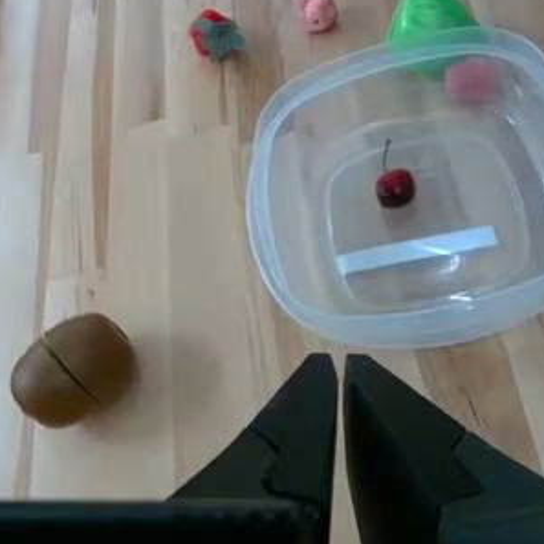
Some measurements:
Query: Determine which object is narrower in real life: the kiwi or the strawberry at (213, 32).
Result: the strawberry
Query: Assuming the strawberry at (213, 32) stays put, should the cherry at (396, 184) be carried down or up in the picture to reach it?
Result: up
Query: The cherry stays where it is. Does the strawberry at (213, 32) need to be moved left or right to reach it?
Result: right
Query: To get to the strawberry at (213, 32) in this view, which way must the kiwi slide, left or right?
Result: right
